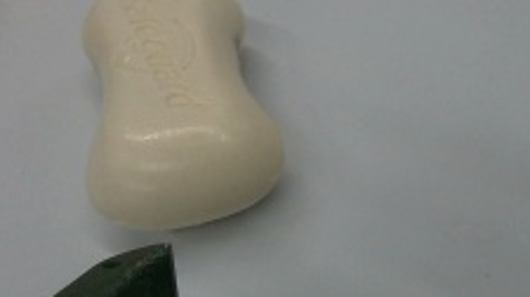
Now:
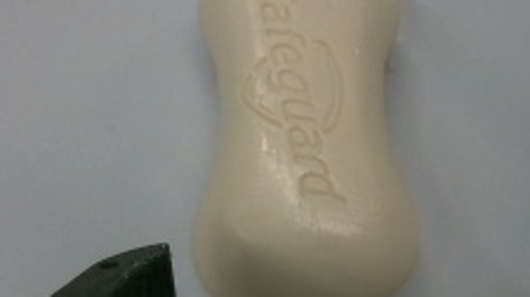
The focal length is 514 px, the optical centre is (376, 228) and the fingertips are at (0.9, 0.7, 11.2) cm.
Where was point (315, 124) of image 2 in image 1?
[174, 66]
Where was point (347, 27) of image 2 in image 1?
[194, 10]
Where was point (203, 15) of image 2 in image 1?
[85, 38]
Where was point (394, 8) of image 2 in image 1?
[234, 4]
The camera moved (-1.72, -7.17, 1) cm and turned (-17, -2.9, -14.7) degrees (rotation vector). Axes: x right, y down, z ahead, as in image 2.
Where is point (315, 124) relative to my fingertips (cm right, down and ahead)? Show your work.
In image 1: (174, 66)
Lens distortion: small
Corrected for the turn = (174, 66) rotated by (17, 2.9, 14.7) degrees = (248, -172)
Parallax in y = -172 - 124 = -296 px
Pixels from centre = -172 - 228 = -400 px
Depth = (focal length * move down - pixels from centre * move ahead) / parallax = (514 * (-7.17) - (-400) * 1) / (-296) = (-3685.38 - (-400)) / (-296) = -3285.38 / (-296) = 11.1 cm
Right of the camera = (x - centre x) * depth / focal length = (315 - 376) * 11.1 / 514 = -1.3 cm
Down from the camera = (y - centre y) * depth / focal length = (124 - 228) * 11.1 / 514 = -2.2 cm
From the fingertips = (right, down, depth) - fingertips = (-1.3, -2.2, 11.1) - (0.9, 0.7, 11.2) = (-2.2, -2.9, -0.1) cm
Between the fingers? no
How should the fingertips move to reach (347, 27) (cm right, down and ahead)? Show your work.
In image 1: (194, 10)
Lens distortion: small
Corrected for the turn = (194, 10) rotated by (17, 2.9, 14.7) degrees = (282, -244)
Parallax in y = -244 - 27 = -271 px
Pixels from centre = -244 - 228 = -472 px
Depth = (focal length * move down - pixels from centre * move ahead) / parallax = (514 * (-7.17) - (-472) * 1) / (-271) = (-3685.38 - (-472)) / (-271) = -3213.38 / (-271) = 11.9 cm
Right of the camera = (x - centre x) * depth / focal length = (347 - 376) * 11.9 / 514 = -0.7 cm
Down from the camera = (y - centre y) * depth / focal length = (27 - 228) * 11.9 / 514 = -4.7 cm
From the fingertips = (right, down, depth) - fingertips = (-0.7, -4.7, 11.9) - (0.9, 0.7, 11.2) = (-1.6, -5.4, 0.7) cm
Between the fingers? no
